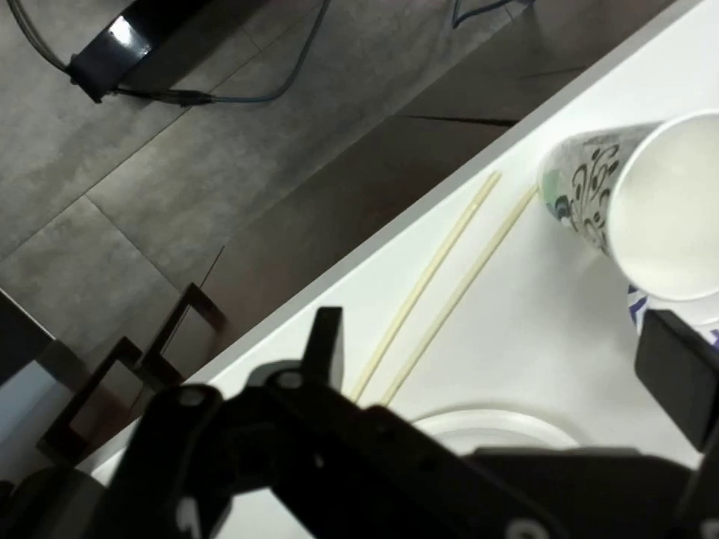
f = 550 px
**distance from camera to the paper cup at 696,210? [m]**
0.27

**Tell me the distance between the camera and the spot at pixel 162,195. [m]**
1.18

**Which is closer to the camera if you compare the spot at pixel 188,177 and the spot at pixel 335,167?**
spot at pixel 335,167

